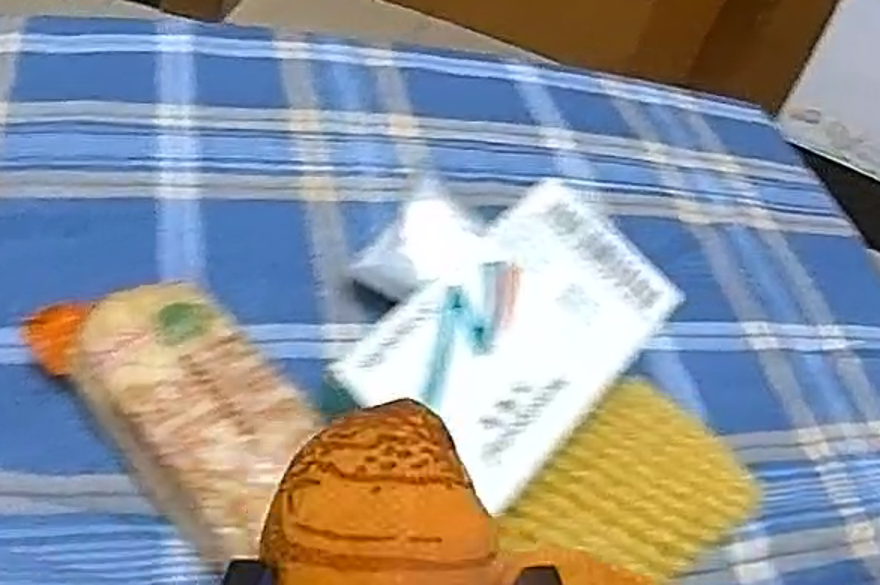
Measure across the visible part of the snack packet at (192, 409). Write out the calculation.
Real size ≈ 4.3 cm
Edge pixels: (128, 470), (258, 347)
Size in the image = √((258 - 128)² + (470 - 347)²) = 179 px
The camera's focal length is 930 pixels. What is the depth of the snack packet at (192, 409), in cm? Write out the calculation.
Depth = focal length × real size / size in the image = 930 × 4.3 / 179 = 22.3 cm
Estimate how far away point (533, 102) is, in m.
0.374
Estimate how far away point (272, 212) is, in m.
0.286
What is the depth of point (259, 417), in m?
0.209
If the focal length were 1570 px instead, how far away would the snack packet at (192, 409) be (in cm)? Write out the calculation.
Depth = focal length × real size / size in the image = 1570 × 4.3 / 179 = 37.7 cm
